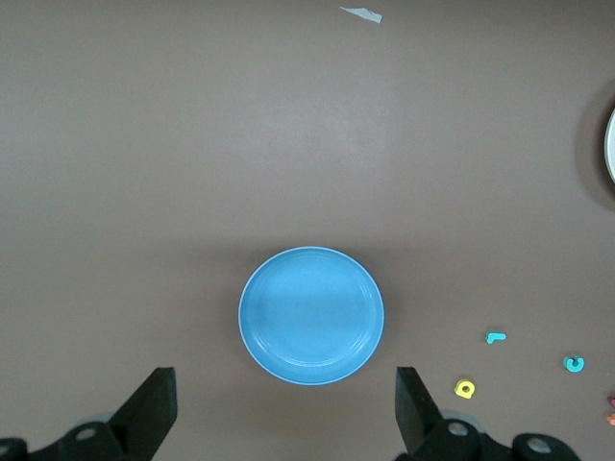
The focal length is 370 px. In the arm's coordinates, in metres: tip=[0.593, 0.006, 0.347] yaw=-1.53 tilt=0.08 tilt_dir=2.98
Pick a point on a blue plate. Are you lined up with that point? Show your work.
Blue plate: pixel (310, 304)
Spot straight below the gripper: (307, 236)
Gap right in the picture ≈ 0.003 m
Gap up in the picture ≈ -0.097 m
Picture right, in the arm's axes = (cos(yaw), sin(yaw)) = (cos(-1.53), sin(-1.53)) = (0.041, -0.999)
Picture up, in the arm's axes = (-sin(yaw), cos(yaw)) = (0.999, 0.041)
Move = gap right · picture right + gap up · picture up = 0.003 · (0.041, -0.999) + (-0.097) · (0.999, 0.041) = (-0.097, -0.007) m
Target = tip + move = (0.593, 0.006) + (-0.097, -0.007) = (0.496, -0.001) m
Distance to move = √((-0.097)² + (-0.007)²) = 0.097 m
Lined up (within 0.02 m)? 0.097 ≥ 0.02, so no
